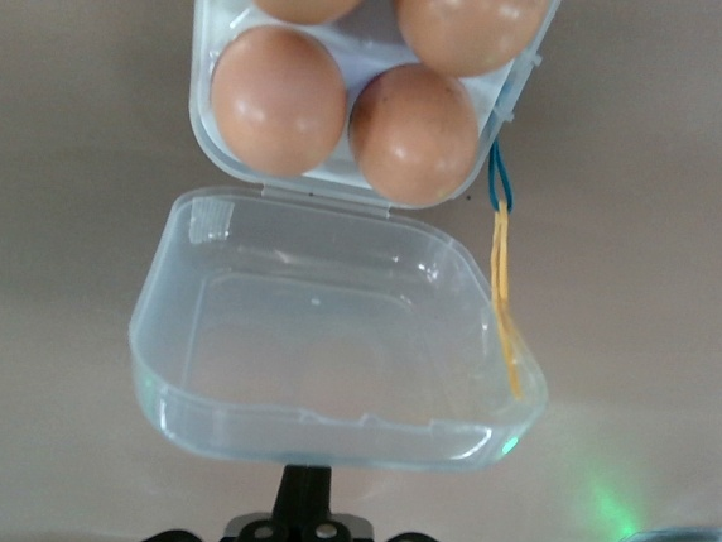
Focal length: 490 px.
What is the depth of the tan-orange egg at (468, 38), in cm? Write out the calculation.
Actual size ≈ 3.4 cm
Edge pixels: (404, 38), (533, 38)
Size in pixels = 533 - 404 = 129 px
Depth = focal length × actual size / size in pixels = 490 × 3.4 / 129 = 12.9 cm
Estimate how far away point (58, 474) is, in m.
0.352
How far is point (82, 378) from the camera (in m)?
0.285
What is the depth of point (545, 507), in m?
0.475
